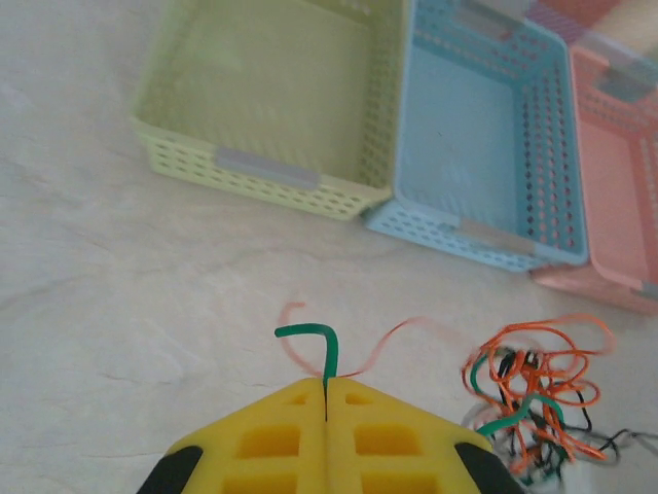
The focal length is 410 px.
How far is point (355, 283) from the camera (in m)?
0.385
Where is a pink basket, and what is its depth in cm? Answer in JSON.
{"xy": [618, 131], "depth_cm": 57.4}
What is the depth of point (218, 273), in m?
0.347
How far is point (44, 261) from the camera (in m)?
0.308
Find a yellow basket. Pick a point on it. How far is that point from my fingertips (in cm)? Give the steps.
Where the fingertips would meet: at (326, 401), depth ≈ 9.3 cm
Yellow basket: at (268, 98), depth ≈ 41.5 cm
Ahead = object depth − fingertip depth = 41.5 − 9.3 = 32.2 cm
Right of the fingertips ≈ -5.7 cm
Down from the fingertips ≈ -19.0 cm
Distance = √(ahead² + right² + down²) = √(32.2² + (-5.7)² + (-19.0)²) = 37.8 cm
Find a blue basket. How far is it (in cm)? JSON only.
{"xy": [487, 169], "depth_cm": 48.0}
